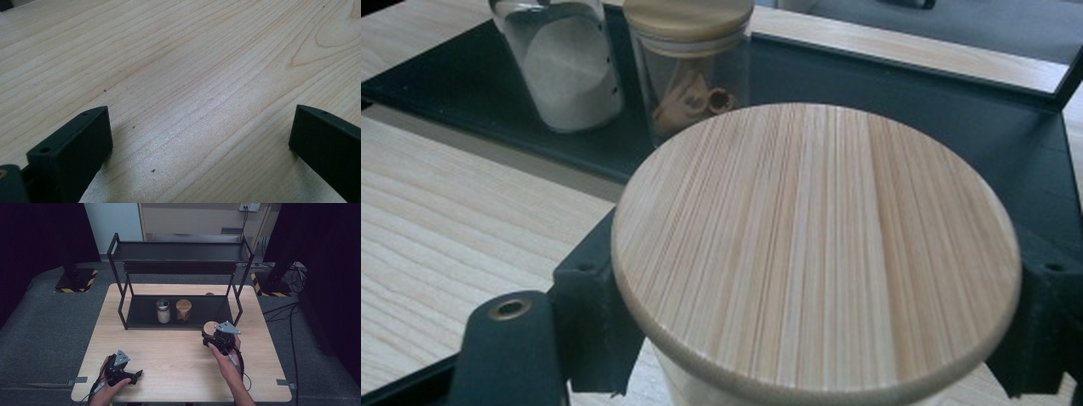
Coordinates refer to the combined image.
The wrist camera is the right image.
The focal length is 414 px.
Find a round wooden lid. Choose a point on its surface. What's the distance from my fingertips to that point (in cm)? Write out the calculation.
Where the fingertips would meet: pixel (794, 216), depth ≈ 11.2 cm
Round wooden lid: pixel (816, 249), depth ≈ 6.8 cm
Ahead = object depth − fingertip depth = 6.8 − 11.2 = -4.4 cm
Right of the fingertips ≈ 0.0 cm
Down from the fingertips ≈ 0.3 cm
Distance = √(ahead² + right² + down²) = √((-4.4)² + 0.0² + 0.3²) = 4.4 cm
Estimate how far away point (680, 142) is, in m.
0.090
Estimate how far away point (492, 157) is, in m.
0.257
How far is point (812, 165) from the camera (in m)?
0.084
